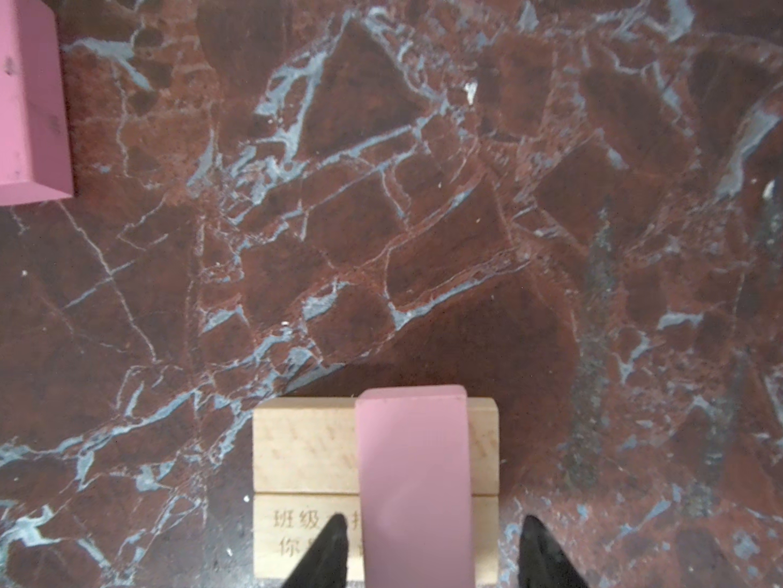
Starting at the pink bar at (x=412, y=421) in the picture, which horizontal direction leads away from the pink block at (x=5, y=153), left or right?
Answer: Right.
So that the arms' paths don't cross, which object should the right-hand arm in the image handle, the pink bar or the pink block at (x=5, y=153)?
Answer: The pink bar.
A scan reads the image's pixels row by row starting from the bottom. Which does it reach first, the pink block at (x=5, y=153) or the pink bar?
Answer: The pink bar.
